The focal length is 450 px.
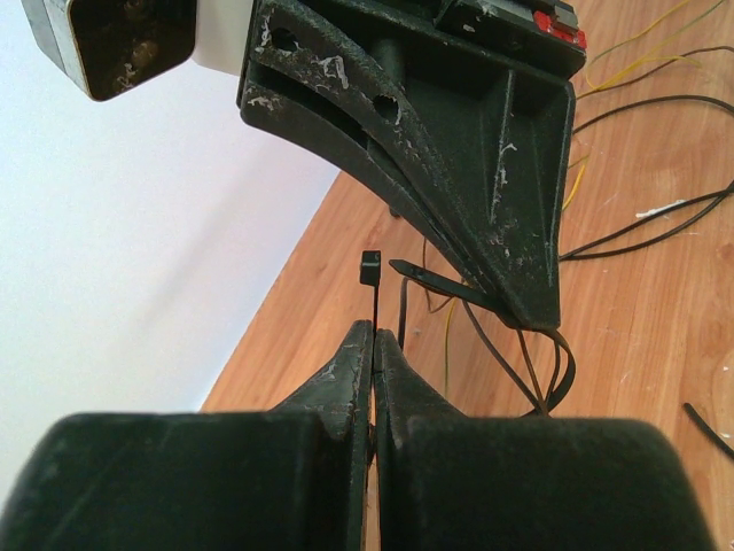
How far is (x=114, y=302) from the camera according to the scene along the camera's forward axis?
1.470 ft

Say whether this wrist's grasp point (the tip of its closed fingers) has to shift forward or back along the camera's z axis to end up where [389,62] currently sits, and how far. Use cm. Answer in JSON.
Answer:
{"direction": "back", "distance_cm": 2.5}

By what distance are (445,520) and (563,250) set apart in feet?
0.937

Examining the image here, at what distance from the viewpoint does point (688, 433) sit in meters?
0.186

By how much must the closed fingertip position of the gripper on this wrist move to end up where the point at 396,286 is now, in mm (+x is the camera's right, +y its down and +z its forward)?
(20, -13, 233)

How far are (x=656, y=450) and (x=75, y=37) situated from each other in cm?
15.5

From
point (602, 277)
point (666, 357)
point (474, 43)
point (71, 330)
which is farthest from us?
point (71, 330)

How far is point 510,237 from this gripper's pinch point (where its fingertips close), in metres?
0.054

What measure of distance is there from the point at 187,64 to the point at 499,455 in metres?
0.588

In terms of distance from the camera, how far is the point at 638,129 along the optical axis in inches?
12.07

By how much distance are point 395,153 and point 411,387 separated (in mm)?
70

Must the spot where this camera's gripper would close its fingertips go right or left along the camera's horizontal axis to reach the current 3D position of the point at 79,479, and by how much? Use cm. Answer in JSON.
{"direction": "left", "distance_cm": 2.0}

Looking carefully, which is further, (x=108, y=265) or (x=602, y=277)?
(x=108, y=265)

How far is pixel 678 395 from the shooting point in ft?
0.645

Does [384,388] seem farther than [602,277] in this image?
No

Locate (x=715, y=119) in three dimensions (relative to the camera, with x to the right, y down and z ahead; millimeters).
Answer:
(208, -97, 270)

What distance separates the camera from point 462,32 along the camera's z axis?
129mm

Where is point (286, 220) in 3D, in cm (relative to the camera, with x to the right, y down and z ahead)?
(-11.4, -7.6, 58.5)

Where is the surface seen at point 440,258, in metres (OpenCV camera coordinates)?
(0.055, -0.017, 0.366)

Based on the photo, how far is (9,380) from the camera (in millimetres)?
390

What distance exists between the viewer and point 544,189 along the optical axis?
0.144m

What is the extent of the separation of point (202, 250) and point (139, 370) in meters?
0.144

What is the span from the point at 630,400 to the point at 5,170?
510 mm

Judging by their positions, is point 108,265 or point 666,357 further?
point 108,265

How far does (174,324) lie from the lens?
19.16 inches

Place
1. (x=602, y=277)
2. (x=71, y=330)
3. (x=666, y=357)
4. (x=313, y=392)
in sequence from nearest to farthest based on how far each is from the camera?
(x=313, y=392) → (x=666, y=357) → (x=602, y=277) → (x=71, y=330)

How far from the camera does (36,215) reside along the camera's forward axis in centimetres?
40.7
